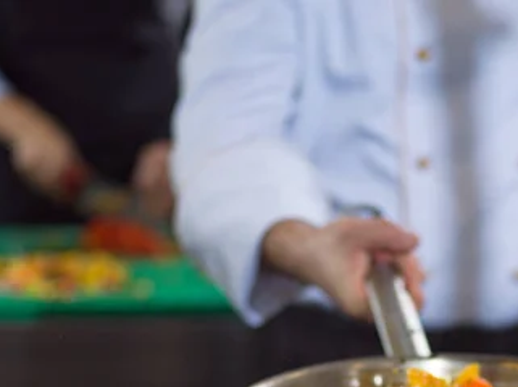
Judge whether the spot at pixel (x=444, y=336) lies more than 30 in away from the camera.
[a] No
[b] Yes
b

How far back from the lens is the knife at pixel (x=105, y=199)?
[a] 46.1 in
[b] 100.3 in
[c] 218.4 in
b

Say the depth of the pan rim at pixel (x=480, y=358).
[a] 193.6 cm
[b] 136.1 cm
b

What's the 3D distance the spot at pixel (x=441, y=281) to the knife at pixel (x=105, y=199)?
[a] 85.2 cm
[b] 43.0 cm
a

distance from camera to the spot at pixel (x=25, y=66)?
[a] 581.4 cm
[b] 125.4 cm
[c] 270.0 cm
c

